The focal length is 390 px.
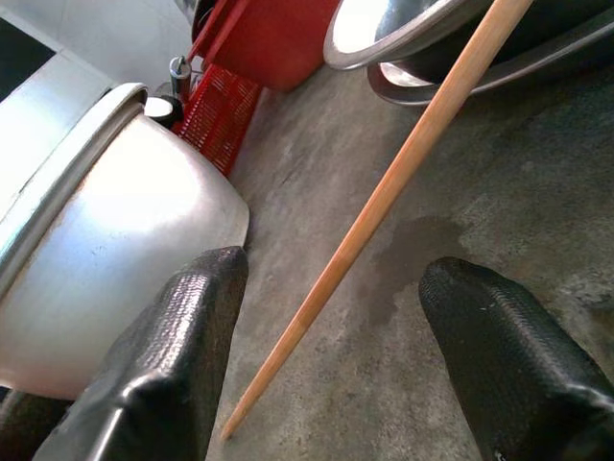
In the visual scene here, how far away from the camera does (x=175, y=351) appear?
0.192 feet

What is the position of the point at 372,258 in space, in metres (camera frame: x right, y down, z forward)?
(0.025, 0.011, 0.150)

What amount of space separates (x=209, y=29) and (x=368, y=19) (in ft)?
0.676

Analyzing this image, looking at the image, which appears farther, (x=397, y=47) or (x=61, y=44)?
(x=61, y=44)

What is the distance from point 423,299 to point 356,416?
0.133 ft

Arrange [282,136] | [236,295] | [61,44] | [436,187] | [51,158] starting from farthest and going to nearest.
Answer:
[61,44]
[282,136]
[51,158]
[436,187]
[236,295]

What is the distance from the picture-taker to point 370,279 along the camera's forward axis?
0.144 metres

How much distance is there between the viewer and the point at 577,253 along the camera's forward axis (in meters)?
0.085

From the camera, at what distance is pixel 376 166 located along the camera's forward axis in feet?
0.618

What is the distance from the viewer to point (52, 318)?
0.207m

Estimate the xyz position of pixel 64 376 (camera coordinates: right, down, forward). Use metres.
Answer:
(-0.145, 0.087, 0.232)

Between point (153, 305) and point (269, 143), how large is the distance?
1.154 feet

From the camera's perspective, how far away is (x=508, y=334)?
0.225 feet

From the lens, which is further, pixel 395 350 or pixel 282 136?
pixel 282 136

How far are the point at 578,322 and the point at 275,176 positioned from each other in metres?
0.266

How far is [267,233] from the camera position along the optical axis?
26.9cm

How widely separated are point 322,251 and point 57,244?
0.448 feet

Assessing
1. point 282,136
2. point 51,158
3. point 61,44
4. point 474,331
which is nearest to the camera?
point 474,331

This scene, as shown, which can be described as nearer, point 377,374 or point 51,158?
point 377,374

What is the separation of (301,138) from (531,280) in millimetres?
249

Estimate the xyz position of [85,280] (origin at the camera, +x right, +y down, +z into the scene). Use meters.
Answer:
(-0.120, 0.027, 0.210)

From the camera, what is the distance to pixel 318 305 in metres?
0.133

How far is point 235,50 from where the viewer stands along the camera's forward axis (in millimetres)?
353
